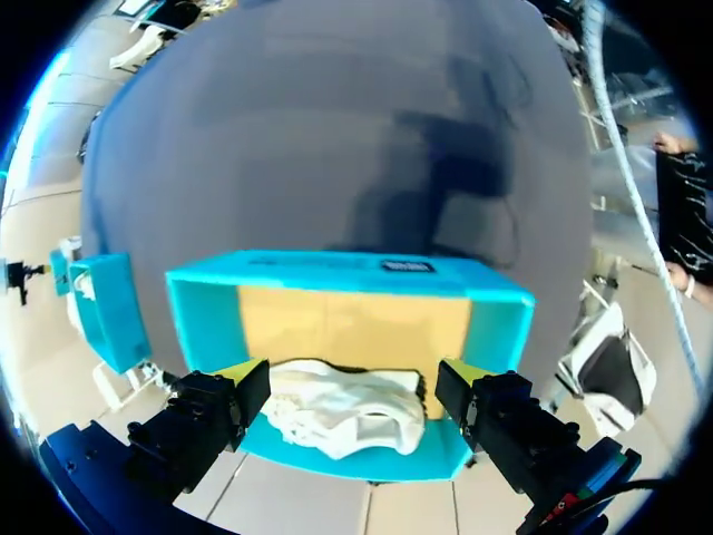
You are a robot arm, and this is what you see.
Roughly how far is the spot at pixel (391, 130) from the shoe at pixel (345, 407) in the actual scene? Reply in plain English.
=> It comes to 36.5cm.
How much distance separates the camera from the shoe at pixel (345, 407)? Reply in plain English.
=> It's roughly 26.8cm from the lens.
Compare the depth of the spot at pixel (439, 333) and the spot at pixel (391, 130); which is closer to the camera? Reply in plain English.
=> The spot at pixel (391, 130).
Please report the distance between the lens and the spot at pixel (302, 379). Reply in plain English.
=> Roughly 31.7cm.
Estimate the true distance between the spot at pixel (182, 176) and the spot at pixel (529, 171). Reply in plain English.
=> That's roughly 58.4cm.
